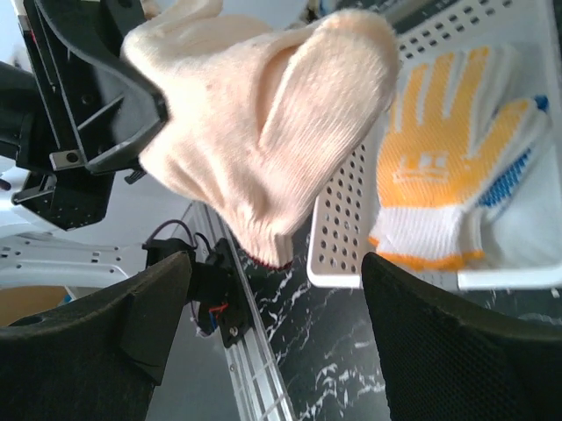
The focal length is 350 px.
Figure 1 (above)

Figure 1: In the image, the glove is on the right.
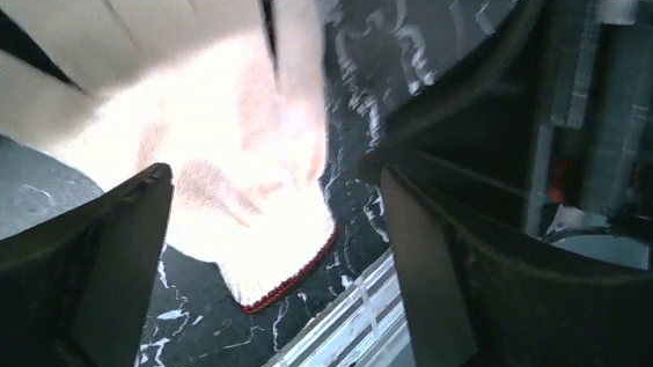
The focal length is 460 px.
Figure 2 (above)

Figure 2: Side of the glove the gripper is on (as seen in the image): right
